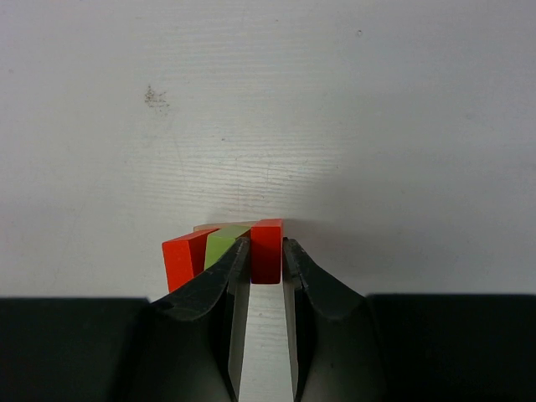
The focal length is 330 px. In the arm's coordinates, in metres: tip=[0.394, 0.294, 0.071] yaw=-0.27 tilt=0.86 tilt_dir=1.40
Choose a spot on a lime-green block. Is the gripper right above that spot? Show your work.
Lime-green block: at (220, 240)
Spot straight below the gripper: (265, 245)
Gap right in the image ~ -0.018 m
Gap up in the image ~ 0.003 m
Image right, in the arm's axes = (cos(yaw), sin(yaw)) = (cos(-0.27), sin(-0.27)) = (0.964, -0.267)
Image up, in the arm's axes = (-sin(yaw), cos(yaw)) = (0.267, 0.964)
Move = gap right * image right + gap up * image up = -0.018 * (0.964, -0.267) + 0.003 * (0.267, 0.964) = (-0.017, 0.008) m
Goal = tip + move = (0.394, 0.294) + (-0.017, 0.008) = (0.377, 0.302) m
Length of the move = sqrt((-0.017)**2 + 0.008**2) = 0.019 m
Lined up (within 0.02 m)? 0.019 < 0.02, so yes
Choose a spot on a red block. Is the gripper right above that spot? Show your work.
Red block: at (266, 232)
Spot straight below the gripper: (265, 245)
Gap right in the image ~ 0.002 m
Gap up in the image ~ 0.007 m
Image right, in the arm's axes = (cos(yaw), sin(yaw)) = (cos(-0.27), sin(-0.27)) = (0.964, -0.267)
Image up, in the arm's axes = (-sin(yaw), cos(yaw)) = (0.267, 0.964)
Move = gap right * image right + gap up * image up = 0.002 * (0.964, -0.267) + 0.007 * (0.267, 0.964) = (0.004, 0.006) m
Goal = tip + move = (0.394, 0.294) + (0.004, 0.006) = (0.398, 0.300) m
Length of the move = sqrt(0.004**2 + 0.006**2) = 0.007 m
Lined up (within 0.02 m)? 0.007 < 0.02, so yes
